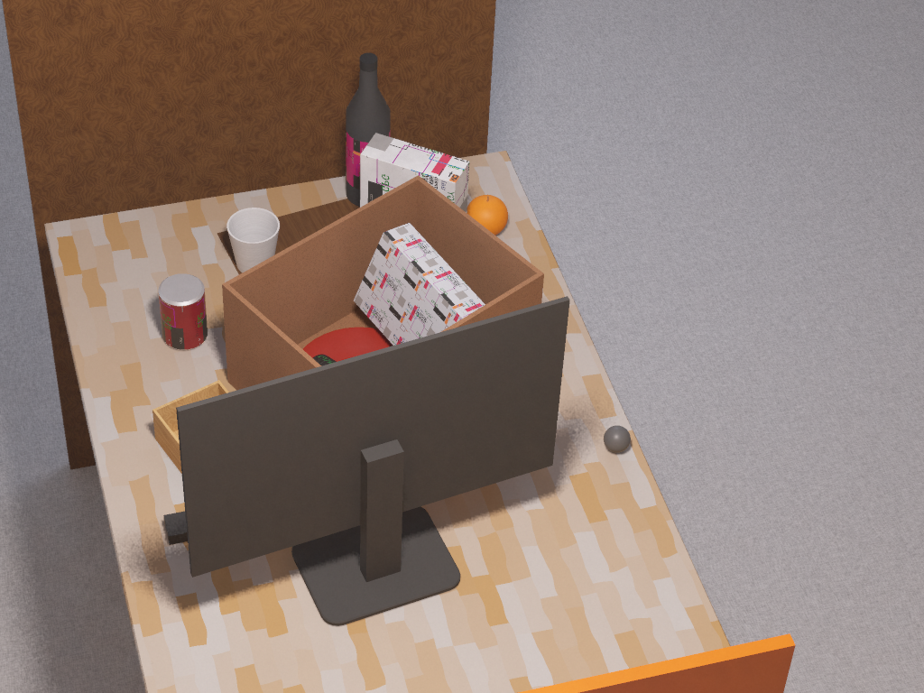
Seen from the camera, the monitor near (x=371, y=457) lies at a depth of 295 cm.
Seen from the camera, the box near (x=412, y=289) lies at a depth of 335 cm.
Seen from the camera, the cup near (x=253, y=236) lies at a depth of 362 cm.
